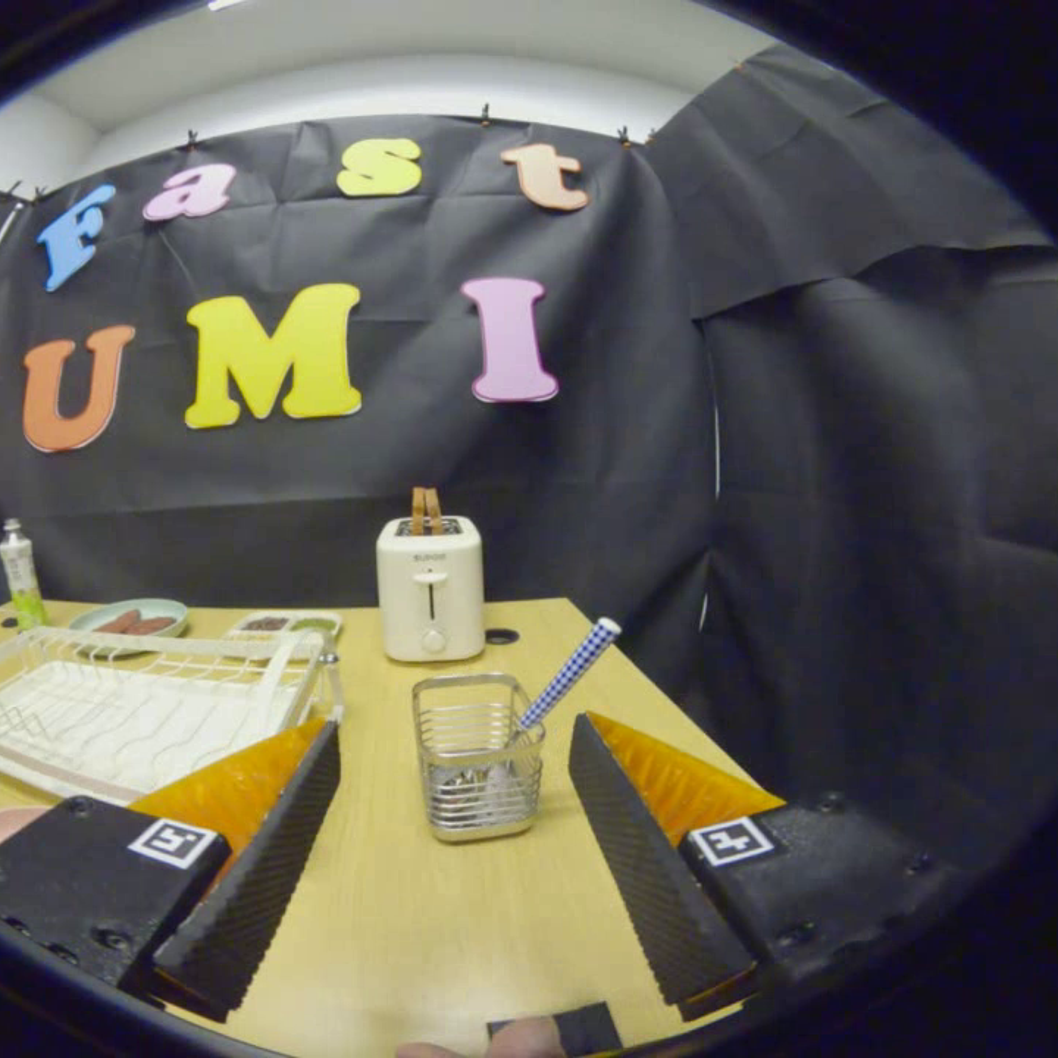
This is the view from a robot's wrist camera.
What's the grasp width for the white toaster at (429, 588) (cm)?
That'd be about 11.8cm.
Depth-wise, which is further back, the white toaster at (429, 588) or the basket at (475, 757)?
The white toaster, I'd say.
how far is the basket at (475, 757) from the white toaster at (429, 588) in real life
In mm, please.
298mm or so.
